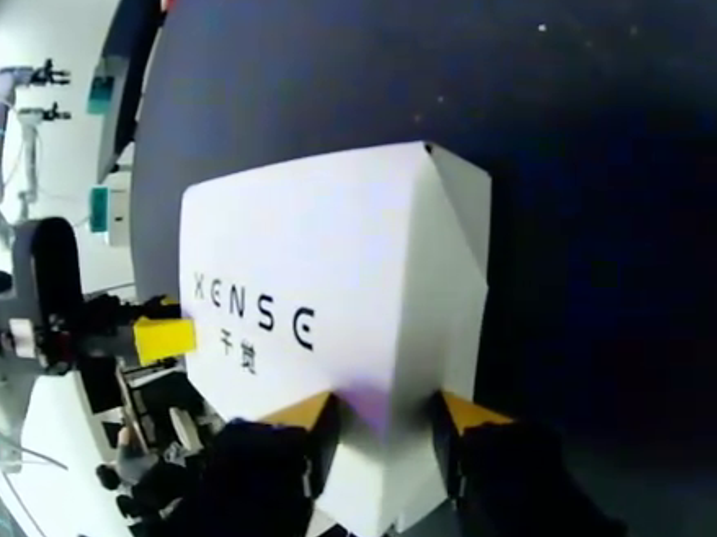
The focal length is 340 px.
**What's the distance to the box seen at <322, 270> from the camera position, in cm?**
11.5 cm

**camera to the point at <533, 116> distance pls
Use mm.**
102 mm

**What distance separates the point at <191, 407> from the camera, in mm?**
2227 mm

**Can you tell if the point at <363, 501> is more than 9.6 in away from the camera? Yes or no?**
No

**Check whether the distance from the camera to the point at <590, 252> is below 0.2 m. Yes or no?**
Yes

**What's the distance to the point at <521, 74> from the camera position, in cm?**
10.2 cm

